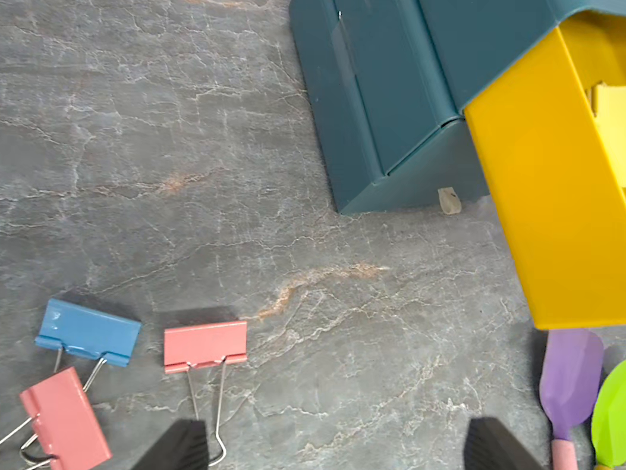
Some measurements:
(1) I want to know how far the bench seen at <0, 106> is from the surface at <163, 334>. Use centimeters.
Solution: About 17.9 centimeters.
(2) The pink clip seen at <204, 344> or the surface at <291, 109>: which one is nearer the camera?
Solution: The pink clip seen at <204, 344>.
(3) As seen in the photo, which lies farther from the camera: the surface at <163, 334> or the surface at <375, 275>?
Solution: The surface at <375, 275>.
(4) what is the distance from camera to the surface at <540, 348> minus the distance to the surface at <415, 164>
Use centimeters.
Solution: About 12.8 centimeters.
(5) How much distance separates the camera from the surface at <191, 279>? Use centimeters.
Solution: About 28.6 centimeters.
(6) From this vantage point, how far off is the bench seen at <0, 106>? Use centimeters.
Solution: About 27.1 centimeters.
